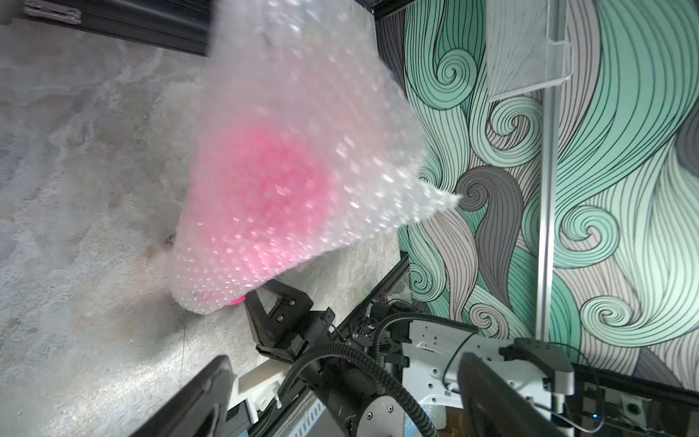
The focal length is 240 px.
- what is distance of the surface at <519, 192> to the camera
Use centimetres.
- 66.1 centimetres or so.
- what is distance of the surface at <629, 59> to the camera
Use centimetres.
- 49.9 centimetres or so.
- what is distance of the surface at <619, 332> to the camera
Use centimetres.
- 60.4 centimetres or so.
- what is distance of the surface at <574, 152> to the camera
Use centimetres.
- 57.5 centimetres or so.
